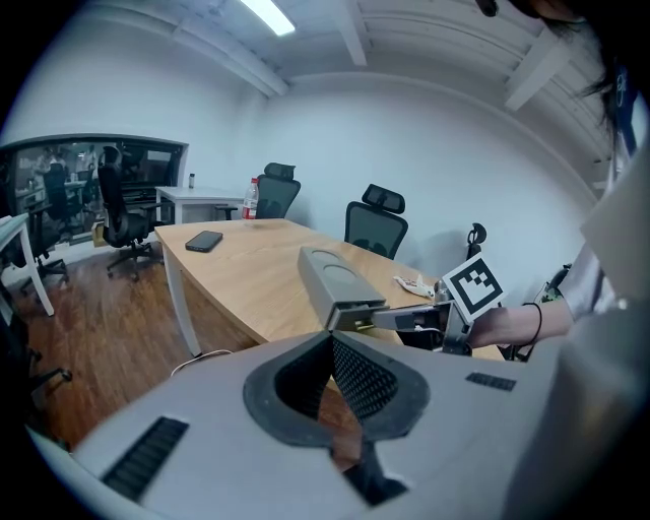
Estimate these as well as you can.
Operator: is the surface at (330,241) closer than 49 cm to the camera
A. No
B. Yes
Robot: A
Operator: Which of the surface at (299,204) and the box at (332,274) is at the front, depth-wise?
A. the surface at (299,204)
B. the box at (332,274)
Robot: B
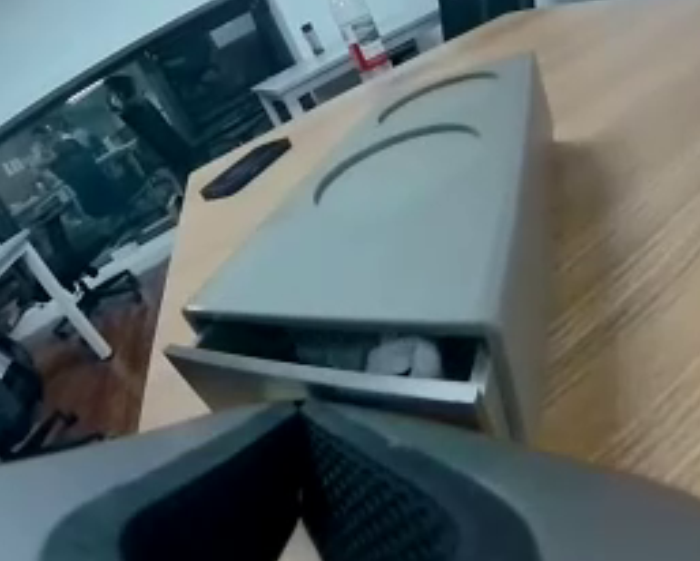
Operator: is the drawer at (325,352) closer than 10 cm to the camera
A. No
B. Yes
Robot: A
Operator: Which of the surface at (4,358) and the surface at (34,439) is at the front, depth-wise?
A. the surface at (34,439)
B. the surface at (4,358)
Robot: B
